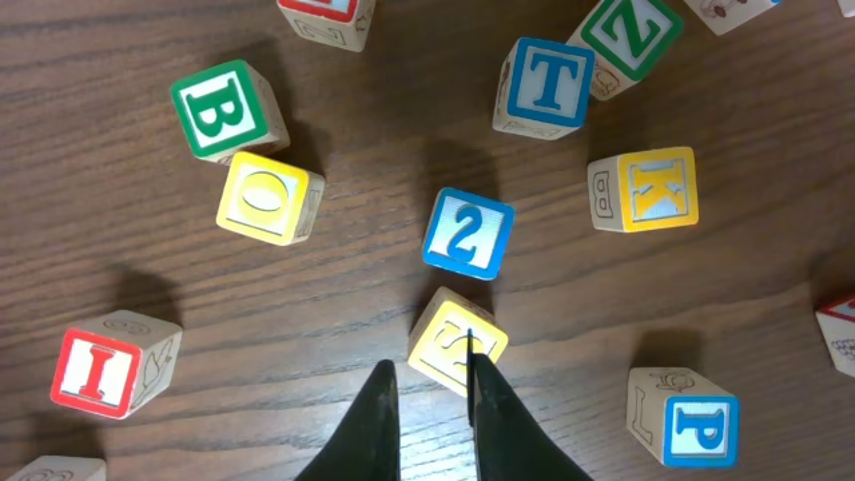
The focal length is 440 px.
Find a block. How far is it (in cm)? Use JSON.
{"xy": [223, 100], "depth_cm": 16.0}
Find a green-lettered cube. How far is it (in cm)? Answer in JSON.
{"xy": [631, 28], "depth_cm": 16.2}
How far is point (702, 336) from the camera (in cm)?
20.1
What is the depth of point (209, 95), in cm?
16.0
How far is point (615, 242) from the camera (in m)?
0.198
